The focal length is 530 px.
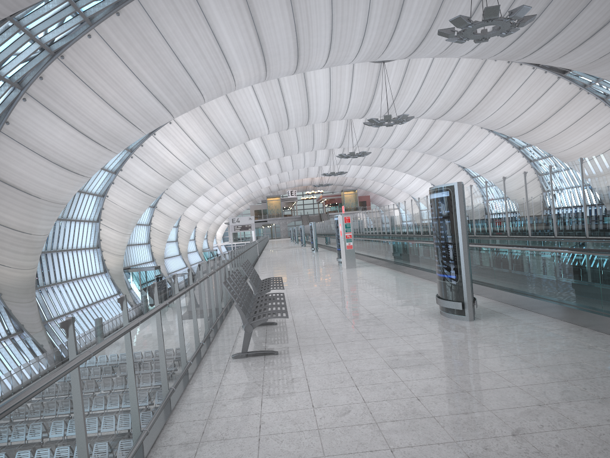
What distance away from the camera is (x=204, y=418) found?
4170 millimetres

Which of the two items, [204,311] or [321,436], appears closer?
[321,436]

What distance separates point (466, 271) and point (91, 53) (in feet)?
74.8

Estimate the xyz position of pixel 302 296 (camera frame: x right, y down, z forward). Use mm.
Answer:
(-57, 1450, 11329)

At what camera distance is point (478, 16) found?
2895 centimetres

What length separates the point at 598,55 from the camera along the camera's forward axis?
32.2 m

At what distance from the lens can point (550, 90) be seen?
147ft

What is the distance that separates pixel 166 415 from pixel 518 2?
29.9 metres

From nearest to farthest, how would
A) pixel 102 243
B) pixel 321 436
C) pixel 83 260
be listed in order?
pixel 321 436
pixel 83 260
pixel 102 243

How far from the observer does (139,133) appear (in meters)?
31.3

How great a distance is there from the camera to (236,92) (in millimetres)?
42177

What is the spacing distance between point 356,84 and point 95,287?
27.2m

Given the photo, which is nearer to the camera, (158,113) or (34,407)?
(34,407)

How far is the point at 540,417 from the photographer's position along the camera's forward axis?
361 cm

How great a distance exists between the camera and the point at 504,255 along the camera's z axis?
27.5 ft

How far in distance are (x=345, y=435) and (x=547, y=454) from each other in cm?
125

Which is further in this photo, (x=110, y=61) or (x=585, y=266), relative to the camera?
(x=110, y=61)

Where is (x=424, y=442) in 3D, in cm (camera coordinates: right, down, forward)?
(76, 136, 336)

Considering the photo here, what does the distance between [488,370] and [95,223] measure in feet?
144

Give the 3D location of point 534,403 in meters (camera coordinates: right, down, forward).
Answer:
(1.68, 1.28, 3.87)

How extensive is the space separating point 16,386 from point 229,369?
364cm

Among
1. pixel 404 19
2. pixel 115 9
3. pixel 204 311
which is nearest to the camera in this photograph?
pixel 204 311

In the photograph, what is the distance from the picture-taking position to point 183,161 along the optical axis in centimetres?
4690
